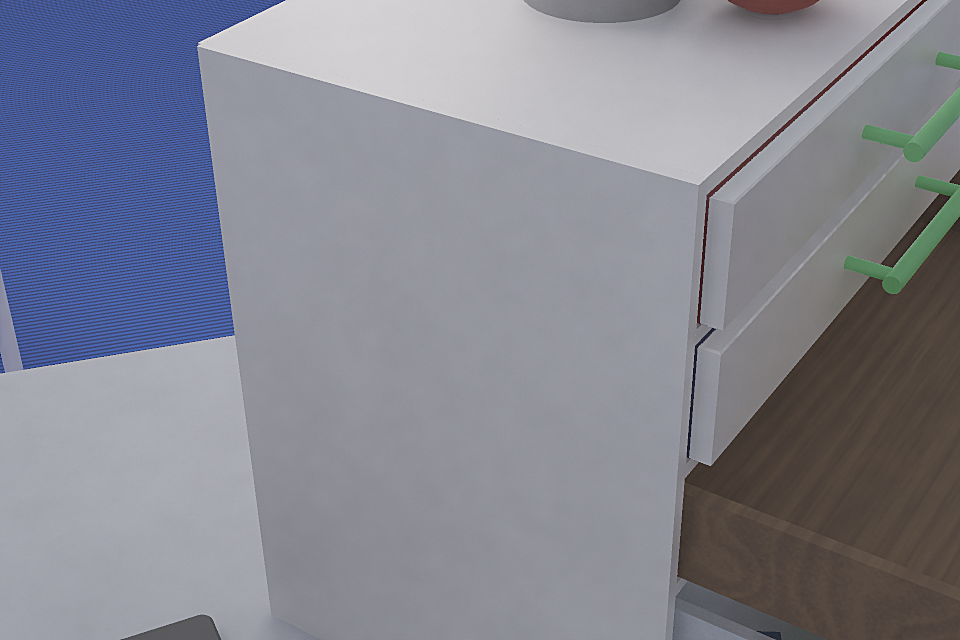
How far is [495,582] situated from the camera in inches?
33.18

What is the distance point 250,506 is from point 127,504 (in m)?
0.093

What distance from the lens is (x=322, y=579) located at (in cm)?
94.2

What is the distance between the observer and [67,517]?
3.559ft

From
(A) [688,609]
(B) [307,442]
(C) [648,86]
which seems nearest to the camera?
(C) [648,86]

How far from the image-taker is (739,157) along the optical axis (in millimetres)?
666

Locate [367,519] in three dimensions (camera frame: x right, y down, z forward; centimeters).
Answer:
(-6.8, 12.0, 88.4)

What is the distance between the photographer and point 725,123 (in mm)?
685

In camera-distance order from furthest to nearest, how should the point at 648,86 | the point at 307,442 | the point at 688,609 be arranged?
the point at 307,442
the point at 688,609
the point at 648,86

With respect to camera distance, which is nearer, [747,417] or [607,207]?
[607,207]

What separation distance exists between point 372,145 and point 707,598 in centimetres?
34.6

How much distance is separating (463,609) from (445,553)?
40 millimetres

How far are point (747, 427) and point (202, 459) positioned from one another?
459 mm

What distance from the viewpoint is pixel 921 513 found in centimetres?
81.2

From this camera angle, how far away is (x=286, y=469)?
907 mm

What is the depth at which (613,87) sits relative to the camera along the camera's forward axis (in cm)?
72.0

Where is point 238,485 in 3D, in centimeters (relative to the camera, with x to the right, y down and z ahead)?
(-18.3, 12.6, 111.3)

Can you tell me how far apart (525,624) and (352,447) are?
0.143m

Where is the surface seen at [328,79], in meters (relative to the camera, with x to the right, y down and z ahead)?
(-0.076, -0.120, 0.733)

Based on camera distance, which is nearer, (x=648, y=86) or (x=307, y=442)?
(x=648, y=86)

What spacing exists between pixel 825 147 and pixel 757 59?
2.32 inches

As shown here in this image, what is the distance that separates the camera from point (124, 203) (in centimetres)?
301.6
